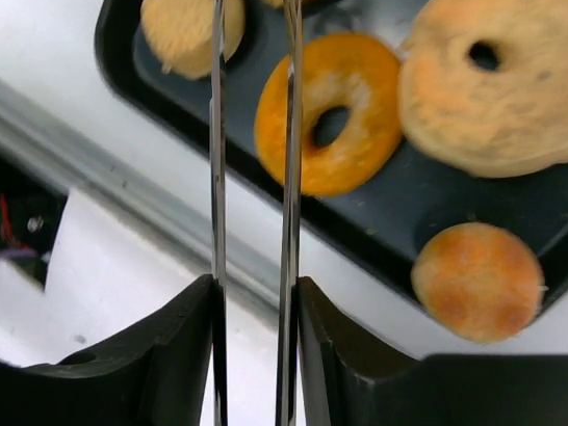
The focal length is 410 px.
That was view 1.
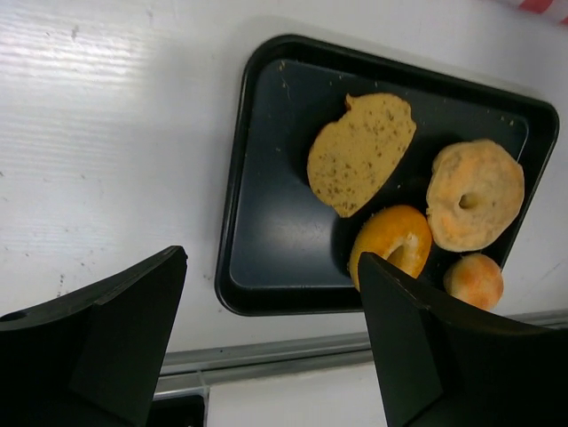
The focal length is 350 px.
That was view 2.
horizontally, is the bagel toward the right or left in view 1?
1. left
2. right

1

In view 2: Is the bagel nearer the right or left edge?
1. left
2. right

2

